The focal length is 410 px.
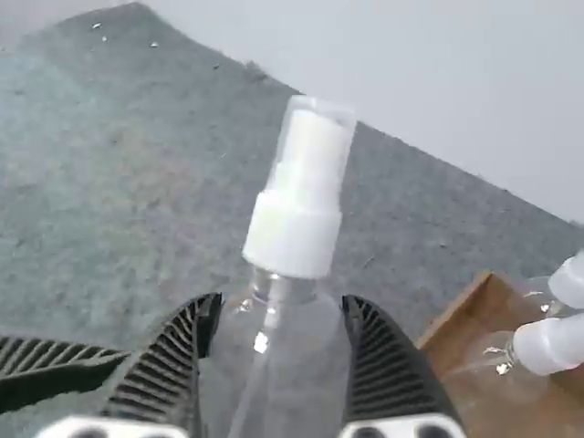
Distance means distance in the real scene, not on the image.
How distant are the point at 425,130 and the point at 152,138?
32.0 centimetres

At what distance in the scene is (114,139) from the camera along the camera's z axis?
1.525 feet

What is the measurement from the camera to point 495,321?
1.122 ft

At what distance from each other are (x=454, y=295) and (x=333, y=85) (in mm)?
308

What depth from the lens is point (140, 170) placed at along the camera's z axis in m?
0.436

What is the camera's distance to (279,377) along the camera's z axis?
0.115 metres

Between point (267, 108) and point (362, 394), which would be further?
point (267, 108)

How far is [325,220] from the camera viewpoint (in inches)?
4.11

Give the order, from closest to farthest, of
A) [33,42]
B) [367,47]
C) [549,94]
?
[549,94]
[367,47]
[33,42]

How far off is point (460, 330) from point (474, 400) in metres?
0.056

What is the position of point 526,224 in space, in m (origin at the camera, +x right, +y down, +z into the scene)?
(0.242, 0.005, 0.444)

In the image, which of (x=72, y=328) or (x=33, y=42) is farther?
(x=33, y=42)

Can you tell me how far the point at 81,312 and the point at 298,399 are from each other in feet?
0.879

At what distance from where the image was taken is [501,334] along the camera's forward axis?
24.1 cm

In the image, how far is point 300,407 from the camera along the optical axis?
0.391ft

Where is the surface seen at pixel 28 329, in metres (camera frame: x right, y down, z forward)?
(-0.204, 0.083, 0.310)

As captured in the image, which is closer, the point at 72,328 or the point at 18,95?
the point at 72,328

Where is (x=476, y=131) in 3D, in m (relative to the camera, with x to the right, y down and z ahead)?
(0.195, -0.097, 0.457)

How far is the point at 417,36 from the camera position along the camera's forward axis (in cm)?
43.7

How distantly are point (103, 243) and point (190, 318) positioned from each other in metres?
0.296

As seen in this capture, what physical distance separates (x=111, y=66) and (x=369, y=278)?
1.496 ft

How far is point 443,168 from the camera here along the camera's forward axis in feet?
1.613

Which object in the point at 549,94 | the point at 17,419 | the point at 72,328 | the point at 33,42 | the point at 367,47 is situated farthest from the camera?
the point at 33,42
